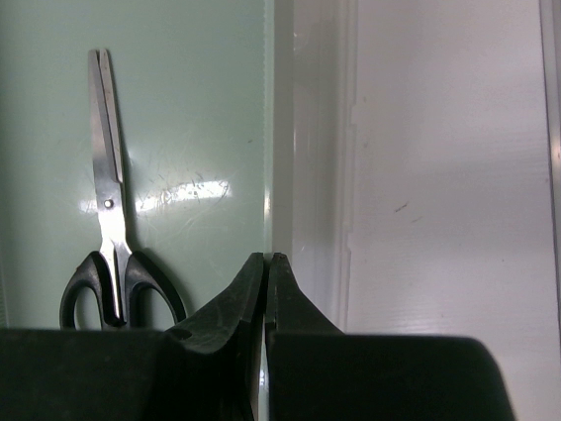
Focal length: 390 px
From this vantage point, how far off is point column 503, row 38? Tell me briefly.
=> From where the picture was taken, point column 503, row 38 is about 0.324 m away.
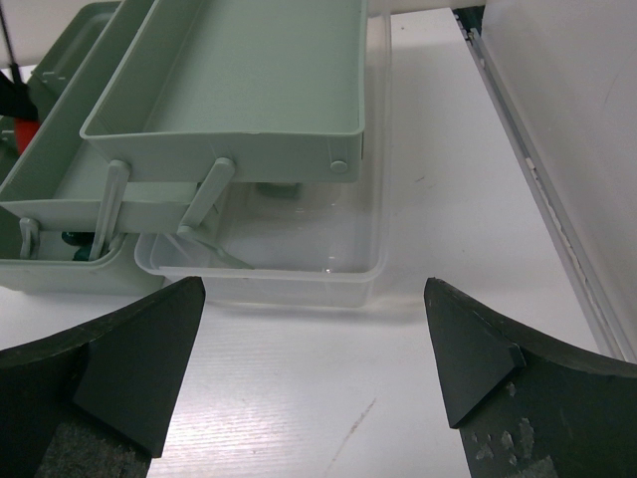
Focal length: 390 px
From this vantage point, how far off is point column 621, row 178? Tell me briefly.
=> From where the picture was taken, point column 621, row 178 is about 0.394 m away.
